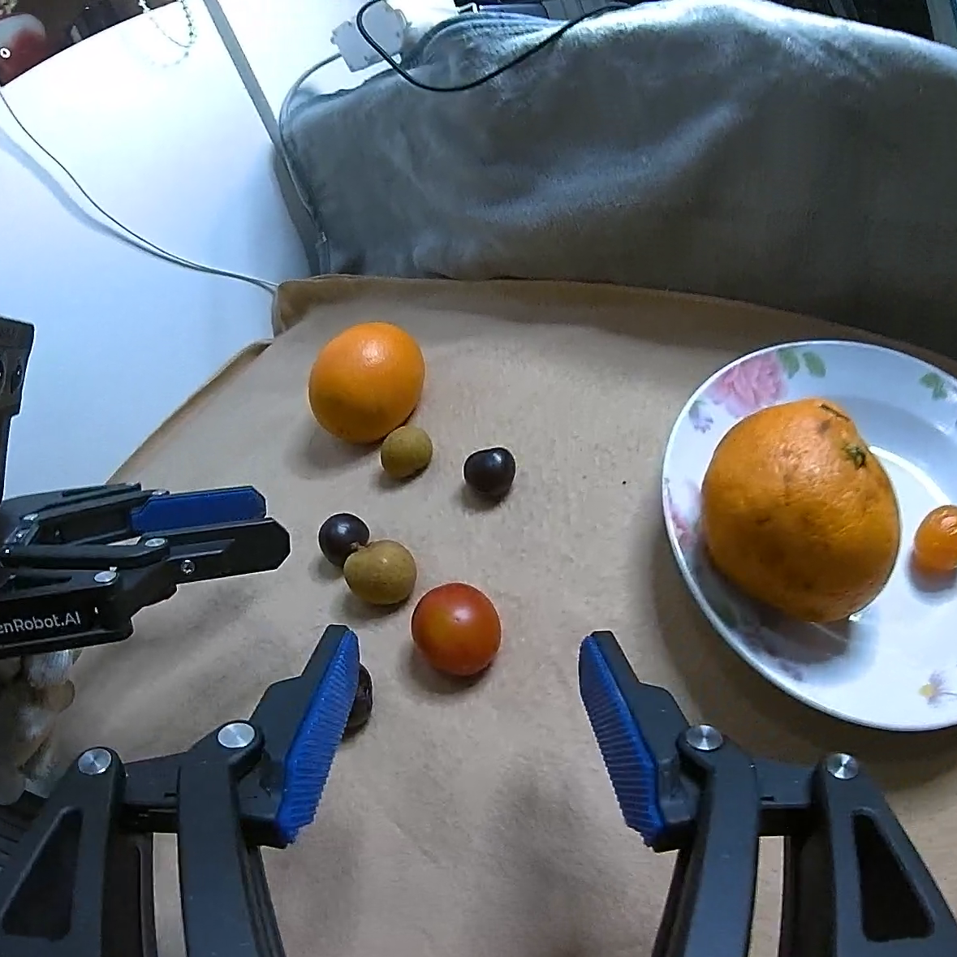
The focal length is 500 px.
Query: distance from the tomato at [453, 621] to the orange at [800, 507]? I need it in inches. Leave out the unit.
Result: 4.4
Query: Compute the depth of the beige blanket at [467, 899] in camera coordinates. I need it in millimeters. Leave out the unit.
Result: 121
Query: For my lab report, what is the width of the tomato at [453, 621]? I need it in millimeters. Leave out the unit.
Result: 31
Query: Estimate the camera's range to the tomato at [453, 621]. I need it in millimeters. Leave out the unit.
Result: 165
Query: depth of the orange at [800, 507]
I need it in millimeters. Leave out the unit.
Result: 106
